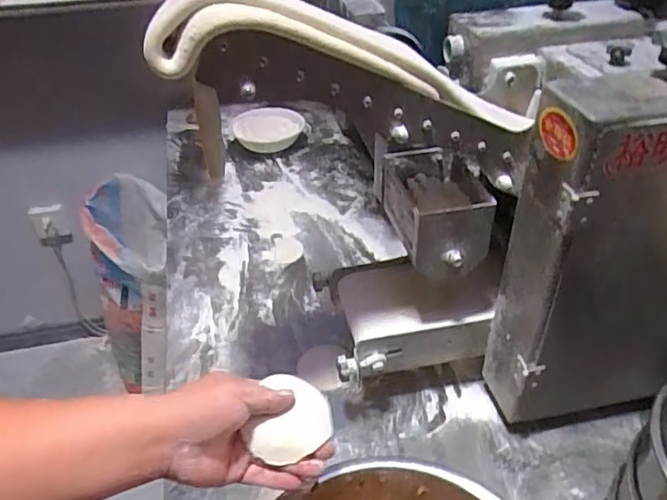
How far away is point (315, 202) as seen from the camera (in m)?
1.104

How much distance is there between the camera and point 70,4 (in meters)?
1.115

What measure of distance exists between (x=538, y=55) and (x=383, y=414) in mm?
463

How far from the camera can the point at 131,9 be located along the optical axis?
3.578 feet

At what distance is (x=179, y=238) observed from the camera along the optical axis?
101.8cm

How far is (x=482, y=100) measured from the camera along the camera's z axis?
0.630 meters

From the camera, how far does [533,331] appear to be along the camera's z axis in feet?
1.993

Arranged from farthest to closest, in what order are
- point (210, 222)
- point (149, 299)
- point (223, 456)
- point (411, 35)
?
point (149, 299) → point (210, 222) → point (411, 35) → point (223, 456)

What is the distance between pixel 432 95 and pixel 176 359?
0.545 m

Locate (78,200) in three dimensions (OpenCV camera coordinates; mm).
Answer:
(-676, -131, 1501)

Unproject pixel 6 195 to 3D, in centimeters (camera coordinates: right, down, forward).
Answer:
(-90.0, -14.9, 155.6)

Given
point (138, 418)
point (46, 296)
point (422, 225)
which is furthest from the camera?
point (46, 296)

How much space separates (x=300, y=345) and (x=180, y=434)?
1.319 ft

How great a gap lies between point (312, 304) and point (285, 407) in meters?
0.401

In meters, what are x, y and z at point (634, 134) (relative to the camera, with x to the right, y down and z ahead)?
(0.238, -0.091, 0.448)

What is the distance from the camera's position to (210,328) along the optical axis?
0.848 m

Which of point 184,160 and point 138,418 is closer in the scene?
point 138,418

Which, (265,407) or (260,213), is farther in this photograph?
(260,213)

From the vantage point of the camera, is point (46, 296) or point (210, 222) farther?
point (46, 296)

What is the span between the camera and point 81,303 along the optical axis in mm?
1721

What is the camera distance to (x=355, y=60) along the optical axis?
1.596ft

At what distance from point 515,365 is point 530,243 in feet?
0.498

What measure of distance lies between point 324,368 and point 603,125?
18.89 inches
